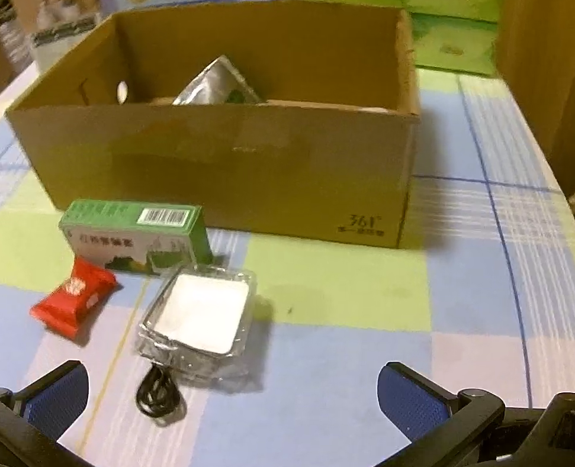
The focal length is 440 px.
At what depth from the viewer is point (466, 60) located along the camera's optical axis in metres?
0.542

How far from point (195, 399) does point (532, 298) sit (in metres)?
0.270

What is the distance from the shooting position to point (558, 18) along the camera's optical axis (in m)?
0.658

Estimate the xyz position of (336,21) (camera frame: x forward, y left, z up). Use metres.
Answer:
(0.423, -0.055, 0.221)

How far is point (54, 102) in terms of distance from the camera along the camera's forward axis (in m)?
0.379

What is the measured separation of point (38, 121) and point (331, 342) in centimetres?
29.3

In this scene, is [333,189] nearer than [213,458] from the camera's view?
No

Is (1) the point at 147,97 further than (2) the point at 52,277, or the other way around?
(1) the point at 147,97

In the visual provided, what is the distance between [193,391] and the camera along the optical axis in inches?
10.95

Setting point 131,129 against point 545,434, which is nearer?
point 545,434

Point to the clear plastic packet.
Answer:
(199, 318)

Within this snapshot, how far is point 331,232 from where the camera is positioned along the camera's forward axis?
1.172 ft

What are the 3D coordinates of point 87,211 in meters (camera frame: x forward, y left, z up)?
(0.327, 0.158, 0.019)

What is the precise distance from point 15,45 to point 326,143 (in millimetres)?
1594

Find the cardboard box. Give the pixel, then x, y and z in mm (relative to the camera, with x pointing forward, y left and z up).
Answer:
(223,157), at (318, 46, 55)

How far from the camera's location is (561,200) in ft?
1.295

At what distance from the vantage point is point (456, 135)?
46.6 cm

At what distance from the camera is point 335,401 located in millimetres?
271

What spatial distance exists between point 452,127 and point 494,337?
267 mm
